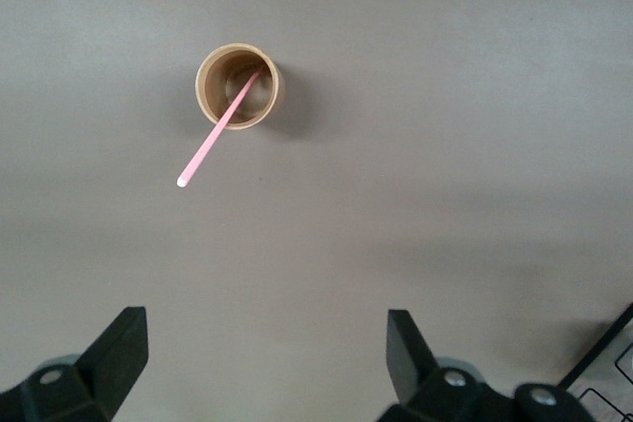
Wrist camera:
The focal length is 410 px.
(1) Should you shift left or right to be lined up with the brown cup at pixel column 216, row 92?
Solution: Left
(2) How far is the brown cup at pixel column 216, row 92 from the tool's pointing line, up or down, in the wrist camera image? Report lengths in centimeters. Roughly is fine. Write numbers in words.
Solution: Up eleven centimetres
